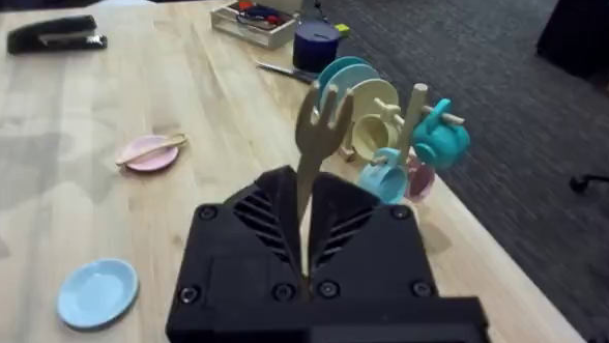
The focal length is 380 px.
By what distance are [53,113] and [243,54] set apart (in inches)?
15.37

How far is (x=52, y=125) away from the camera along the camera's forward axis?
0.612 metres

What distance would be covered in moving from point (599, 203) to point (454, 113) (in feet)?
2.779

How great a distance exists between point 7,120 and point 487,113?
2.342 m

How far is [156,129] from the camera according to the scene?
24.69 inches

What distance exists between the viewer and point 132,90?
701 mm

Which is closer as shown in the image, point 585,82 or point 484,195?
point 484,195

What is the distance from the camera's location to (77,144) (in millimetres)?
584

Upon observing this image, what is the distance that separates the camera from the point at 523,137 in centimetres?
215.8

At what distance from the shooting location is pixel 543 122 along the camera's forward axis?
2289 millimetres

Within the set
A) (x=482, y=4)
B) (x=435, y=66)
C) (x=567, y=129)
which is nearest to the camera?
(x=567, y=129)

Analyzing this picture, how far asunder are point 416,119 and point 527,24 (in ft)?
12.420

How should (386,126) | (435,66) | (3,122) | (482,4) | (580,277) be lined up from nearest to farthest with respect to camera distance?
(386,126) → (3,122) → (580,277) → (435,66) → (482,4)

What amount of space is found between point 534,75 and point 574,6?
0.510 m

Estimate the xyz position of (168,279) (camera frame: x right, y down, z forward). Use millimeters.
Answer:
(-156, 124, 437)

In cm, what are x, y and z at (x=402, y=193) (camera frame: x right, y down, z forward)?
(11.7, 2.6, 45.6)

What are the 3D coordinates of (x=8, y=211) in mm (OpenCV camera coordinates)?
(-380, 52, 484)

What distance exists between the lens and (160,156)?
575 millimetres

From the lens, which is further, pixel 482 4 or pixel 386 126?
pixel 482 4

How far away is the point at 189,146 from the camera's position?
1.983 feet

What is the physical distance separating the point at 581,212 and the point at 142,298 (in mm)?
1991

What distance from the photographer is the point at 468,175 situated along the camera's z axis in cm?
188.7

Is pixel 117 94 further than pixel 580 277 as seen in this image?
No
